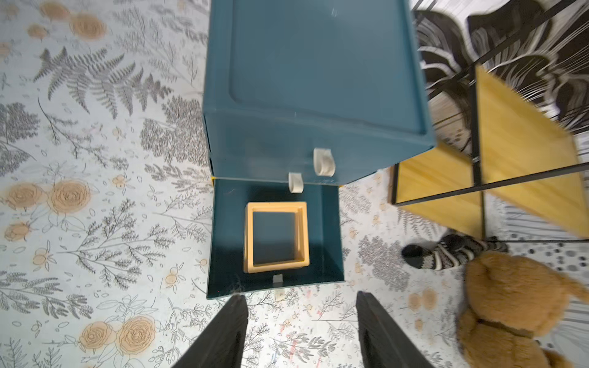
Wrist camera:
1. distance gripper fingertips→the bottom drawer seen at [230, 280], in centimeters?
approximately 23.9 centimeters
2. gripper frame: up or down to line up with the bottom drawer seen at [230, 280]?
down
